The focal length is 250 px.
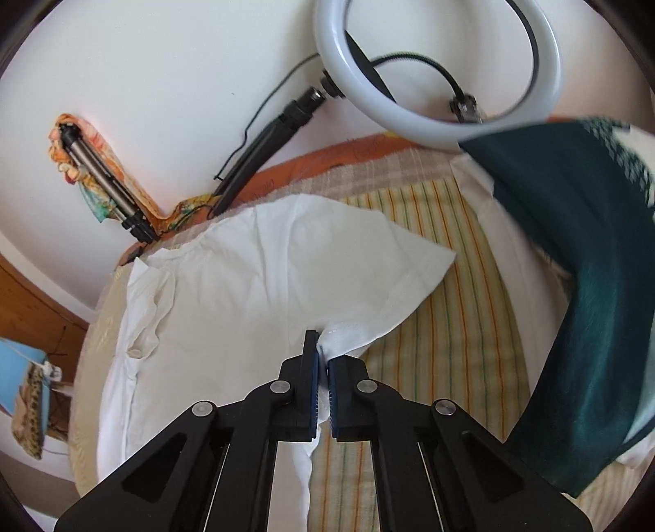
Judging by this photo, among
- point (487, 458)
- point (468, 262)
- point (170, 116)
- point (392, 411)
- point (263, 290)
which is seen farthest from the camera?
point (170, 116)

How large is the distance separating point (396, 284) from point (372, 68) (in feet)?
0.683

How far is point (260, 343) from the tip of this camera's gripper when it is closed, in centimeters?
6.1

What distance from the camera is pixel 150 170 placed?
13.21 inches

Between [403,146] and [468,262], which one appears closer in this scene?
[468,262]

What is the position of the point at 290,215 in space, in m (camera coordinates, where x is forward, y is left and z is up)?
(0.219, 0.029, 0.050)

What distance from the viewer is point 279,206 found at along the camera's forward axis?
231 millimetres

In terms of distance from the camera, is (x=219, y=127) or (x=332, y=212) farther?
(x=219, y=127)

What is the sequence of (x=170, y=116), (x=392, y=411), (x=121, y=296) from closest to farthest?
(x=392, y=411) < (x=170, y=116) < (x=121, y=296)

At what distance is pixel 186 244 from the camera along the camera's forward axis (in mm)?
296

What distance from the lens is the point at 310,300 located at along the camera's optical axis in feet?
0.536

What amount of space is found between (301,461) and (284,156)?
343 millimetres

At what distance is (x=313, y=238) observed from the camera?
0.194m

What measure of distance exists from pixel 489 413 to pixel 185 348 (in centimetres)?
23.3

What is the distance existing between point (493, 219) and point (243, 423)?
0.465 ft

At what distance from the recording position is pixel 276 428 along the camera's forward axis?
0.067 m

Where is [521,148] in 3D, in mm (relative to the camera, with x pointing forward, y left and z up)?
(94, -109, 68)

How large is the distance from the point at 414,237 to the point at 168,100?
0.357 meters

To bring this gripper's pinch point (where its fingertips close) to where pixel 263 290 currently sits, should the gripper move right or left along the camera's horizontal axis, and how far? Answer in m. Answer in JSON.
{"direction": "left", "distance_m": 0.047}

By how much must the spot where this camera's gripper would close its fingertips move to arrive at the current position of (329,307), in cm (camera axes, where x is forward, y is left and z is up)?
(2.3, -0.3, 1.5)

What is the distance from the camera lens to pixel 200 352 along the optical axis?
18.6 centimetres

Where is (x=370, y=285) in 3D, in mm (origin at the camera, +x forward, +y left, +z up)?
(148, -28, -8)

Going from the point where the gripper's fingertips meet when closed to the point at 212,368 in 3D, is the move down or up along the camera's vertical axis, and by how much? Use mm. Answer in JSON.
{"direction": "down", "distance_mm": 38}

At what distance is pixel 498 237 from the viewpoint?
4.16 inches

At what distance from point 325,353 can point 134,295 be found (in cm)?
29.7

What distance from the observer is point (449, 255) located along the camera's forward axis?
14.1 cm
